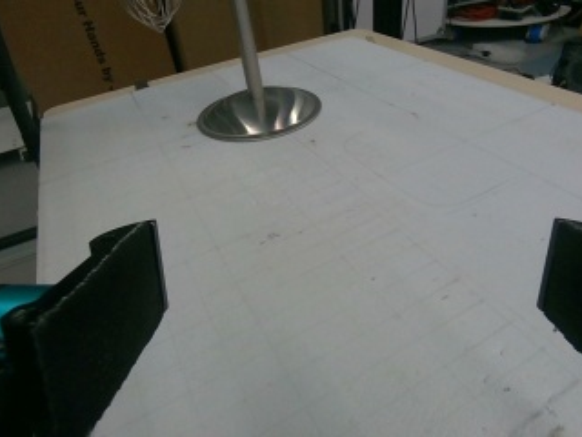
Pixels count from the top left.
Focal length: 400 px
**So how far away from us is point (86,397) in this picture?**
Around 6.4 centimeters.

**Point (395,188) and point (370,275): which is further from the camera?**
That would be point (395,188).

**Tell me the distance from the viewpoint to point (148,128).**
Approximately 48.0 centimeters.

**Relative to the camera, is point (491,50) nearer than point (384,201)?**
No

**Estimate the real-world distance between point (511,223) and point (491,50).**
It's about 295.2 centimeters.

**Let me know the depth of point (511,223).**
Looks like 27.1 centimeters.

